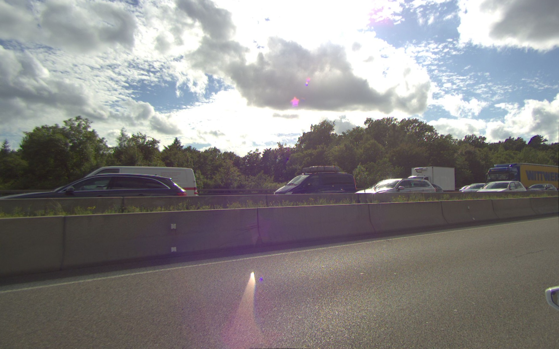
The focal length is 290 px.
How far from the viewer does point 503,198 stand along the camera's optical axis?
1235cm

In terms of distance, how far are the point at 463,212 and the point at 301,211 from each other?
7231 mm

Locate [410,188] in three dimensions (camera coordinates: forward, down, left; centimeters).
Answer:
(1340, 52, -604)

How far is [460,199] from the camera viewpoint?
1066 centimetres

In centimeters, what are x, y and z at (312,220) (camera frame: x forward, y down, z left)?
(721, 106, -77)

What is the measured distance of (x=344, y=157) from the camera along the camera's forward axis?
217 feet

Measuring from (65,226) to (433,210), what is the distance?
395 inches

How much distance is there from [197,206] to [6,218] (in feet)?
9.74

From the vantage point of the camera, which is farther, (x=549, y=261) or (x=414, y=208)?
(x=414, y=208)

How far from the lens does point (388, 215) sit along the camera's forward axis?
8605 millimetres

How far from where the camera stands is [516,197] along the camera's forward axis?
13.0 m

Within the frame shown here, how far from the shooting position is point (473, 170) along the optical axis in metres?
64.2

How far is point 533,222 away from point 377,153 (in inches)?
2266

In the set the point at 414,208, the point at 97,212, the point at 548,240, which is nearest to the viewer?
the point at 97,212

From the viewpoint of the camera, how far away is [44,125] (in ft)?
99.0

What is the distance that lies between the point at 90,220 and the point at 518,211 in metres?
15.7

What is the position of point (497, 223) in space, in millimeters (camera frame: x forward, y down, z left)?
(9780, 1537, -7355)

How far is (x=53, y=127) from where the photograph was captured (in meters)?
30.9

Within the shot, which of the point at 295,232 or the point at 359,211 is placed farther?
the point at 359,211

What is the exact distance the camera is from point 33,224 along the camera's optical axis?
4.50m

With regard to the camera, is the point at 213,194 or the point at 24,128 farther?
the point at 24,128

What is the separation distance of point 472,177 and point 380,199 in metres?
66.5

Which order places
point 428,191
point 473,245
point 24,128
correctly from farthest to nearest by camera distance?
point 24,128, point 428,191, point 473,245
